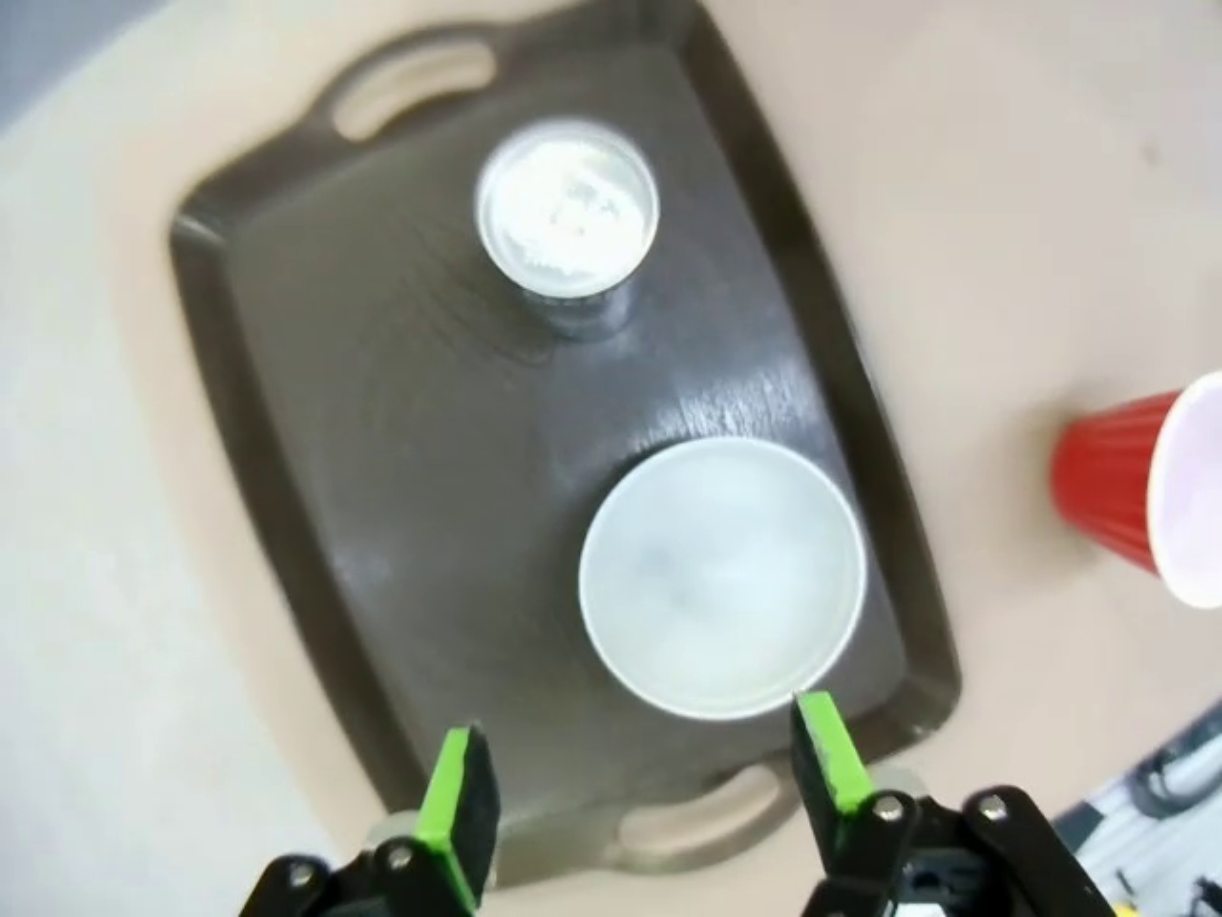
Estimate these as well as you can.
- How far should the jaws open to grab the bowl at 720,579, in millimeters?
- About 118 millimeters, judging by the image.
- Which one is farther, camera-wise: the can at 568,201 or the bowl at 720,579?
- The bowl lies farther out.
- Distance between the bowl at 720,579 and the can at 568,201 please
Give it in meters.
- Approximately 0.188 meters.
